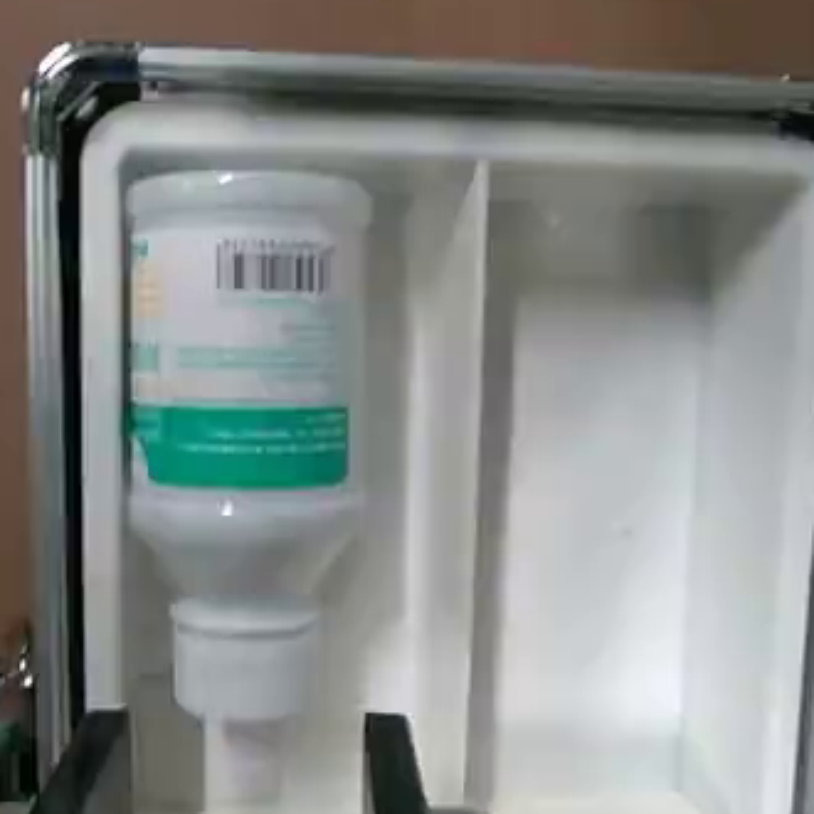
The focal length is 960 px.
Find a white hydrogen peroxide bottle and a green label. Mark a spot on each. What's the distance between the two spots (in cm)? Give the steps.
White hydrogen peroxide bottle: pixel (242, 499), depth: about 16.6 cm
Green label: pixel (193, 447), depth: about 16.6 cm
Offset in the image plane: about 1.2 cm
Depth offset = 16.6 - 16.6 = 0.0 cm
Straight-line distance = sqrt(offset in the image plane^2 + depth offset^2) = sqrt(1.2^2 + 0.0^2) = 1.2 cm
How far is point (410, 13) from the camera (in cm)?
28.0
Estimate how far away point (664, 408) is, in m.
0.217
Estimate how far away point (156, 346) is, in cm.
16.6
